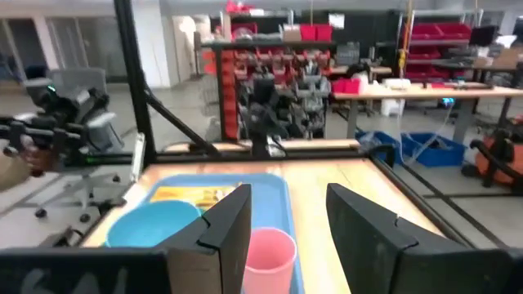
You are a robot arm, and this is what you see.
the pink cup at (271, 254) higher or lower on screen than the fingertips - lower
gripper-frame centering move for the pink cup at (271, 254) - right 0.2 cm, down 22.0 cm
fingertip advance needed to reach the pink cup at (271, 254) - 20.5 cm
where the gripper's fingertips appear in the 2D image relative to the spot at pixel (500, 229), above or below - above
